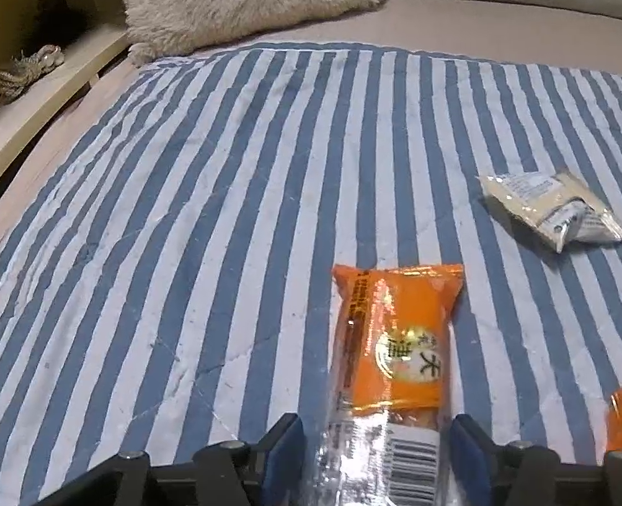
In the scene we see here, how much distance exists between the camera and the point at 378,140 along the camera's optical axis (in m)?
0.30

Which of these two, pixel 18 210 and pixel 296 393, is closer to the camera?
pixel 296 393

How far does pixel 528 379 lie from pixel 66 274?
0.23m

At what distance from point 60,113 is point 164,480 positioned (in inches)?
18.03

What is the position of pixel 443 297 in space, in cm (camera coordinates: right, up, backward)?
(4.6, -1.5, -15.5)

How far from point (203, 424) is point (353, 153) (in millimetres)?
196

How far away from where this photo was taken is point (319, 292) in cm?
20.8

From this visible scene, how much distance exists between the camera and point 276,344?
0.19m

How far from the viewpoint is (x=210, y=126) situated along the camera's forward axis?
30.9cm

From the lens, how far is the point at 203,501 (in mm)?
75

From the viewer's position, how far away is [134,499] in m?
0.07

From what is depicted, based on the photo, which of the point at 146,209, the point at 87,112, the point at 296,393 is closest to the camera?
the point at 296,393

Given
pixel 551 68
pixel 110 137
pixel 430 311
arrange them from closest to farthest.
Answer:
pixel 430 311
pixel 110 137
pixel 551 68

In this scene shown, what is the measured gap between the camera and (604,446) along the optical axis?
0.14 m

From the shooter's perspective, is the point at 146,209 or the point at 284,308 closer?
the point at 284,308

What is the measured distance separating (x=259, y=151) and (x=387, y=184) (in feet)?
0.28

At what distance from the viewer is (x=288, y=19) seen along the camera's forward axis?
523mm

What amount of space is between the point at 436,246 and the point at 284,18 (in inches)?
16.56

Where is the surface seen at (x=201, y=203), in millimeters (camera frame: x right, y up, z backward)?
(-61, 28, -254)

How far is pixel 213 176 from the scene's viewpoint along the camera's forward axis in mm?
273

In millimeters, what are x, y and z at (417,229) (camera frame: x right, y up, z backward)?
(55, 13, -240)

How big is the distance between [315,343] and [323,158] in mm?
140

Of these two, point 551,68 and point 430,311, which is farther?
point 551,68
